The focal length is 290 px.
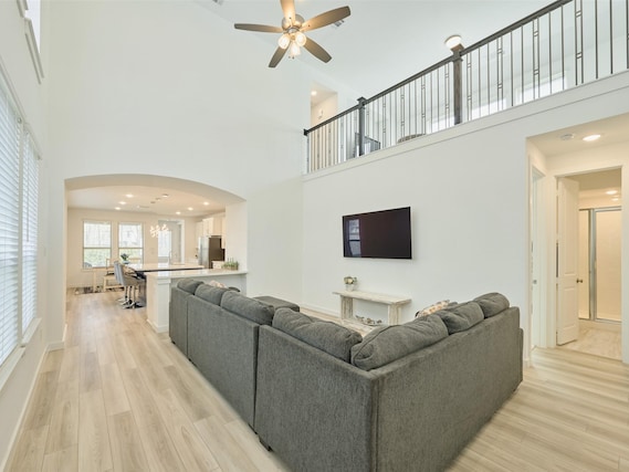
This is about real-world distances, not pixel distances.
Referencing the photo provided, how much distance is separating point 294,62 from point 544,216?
5.36 m

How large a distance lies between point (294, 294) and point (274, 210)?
5.81 ft

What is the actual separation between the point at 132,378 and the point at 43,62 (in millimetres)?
3859

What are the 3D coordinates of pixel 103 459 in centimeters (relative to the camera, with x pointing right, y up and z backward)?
(-133, -140, -177)

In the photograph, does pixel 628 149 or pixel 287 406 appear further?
pixel 628 149

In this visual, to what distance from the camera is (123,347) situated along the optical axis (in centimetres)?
364

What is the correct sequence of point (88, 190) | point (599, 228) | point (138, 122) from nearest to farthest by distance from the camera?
point (138, 122) < point (599, 228) < point (88, 190)

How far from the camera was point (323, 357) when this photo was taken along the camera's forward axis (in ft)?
5.01

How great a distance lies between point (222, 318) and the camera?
247 cm

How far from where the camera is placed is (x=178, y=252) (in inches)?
452

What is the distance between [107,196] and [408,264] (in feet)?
23.9

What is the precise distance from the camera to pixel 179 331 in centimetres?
350

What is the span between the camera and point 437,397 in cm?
167

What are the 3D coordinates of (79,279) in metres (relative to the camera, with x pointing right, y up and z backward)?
(-7.43, -1.36, -8.83)

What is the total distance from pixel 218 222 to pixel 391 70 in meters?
6.50

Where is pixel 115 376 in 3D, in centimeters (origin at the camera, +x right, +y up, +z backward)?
(-203, -142, -287)

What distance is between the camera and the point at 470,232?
365 centimetres

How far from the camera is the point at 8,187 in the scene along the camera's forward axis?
189 cm

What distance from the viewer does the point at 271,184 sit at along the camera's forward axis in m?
5.78

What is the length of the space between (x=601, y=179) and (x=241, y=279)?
613 centimetres

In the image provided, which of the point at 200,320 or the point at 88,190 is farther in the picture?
the point at 88,190

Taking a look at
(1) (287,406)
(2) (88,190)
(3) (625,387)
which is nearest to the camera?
(1) (287,406)

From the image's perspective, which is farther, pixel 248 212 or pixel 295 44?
pixel 248 212
